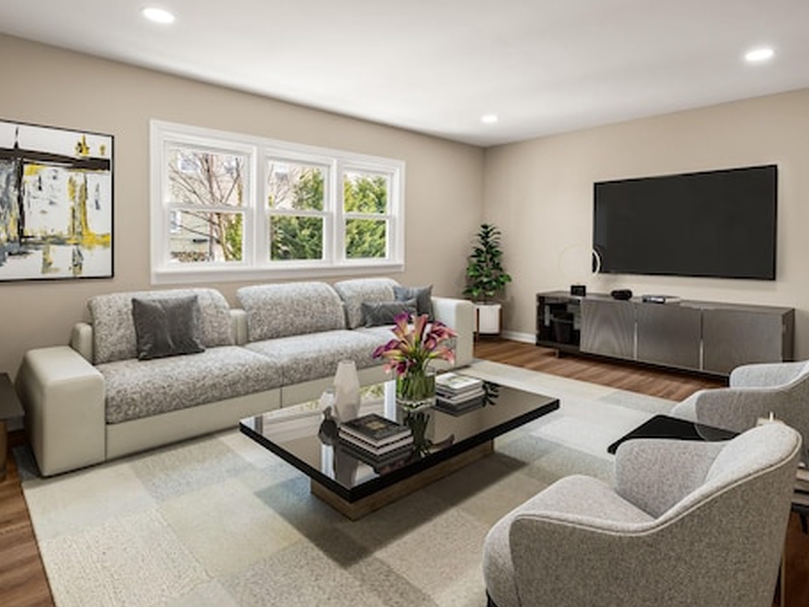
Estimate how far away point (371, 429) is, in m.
2.38
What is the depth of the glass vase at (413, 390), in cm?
279.5
